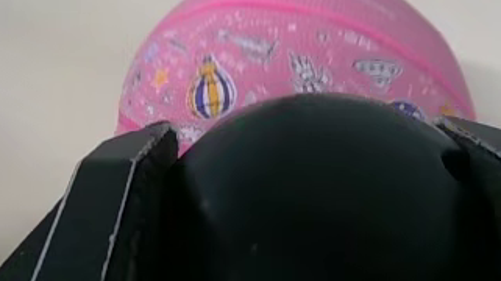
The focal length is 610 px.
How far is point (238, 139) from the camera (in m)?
0.084
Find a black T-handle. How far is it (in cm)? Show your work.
Pixel: (316, 239)
Endpoints: (166, 229), (472, 273)
Size in the image = √((472 − 166)² + (273 − 229)²) = 309 px
Real size ≈ 3.9 cm
Distance from the camera = focal length × real size ÷ size in the image = 610 × 3.9 ÷ 309 = 7.7 cm
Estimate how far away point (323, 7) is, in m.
0.261
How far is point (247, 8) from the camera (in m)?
0.267
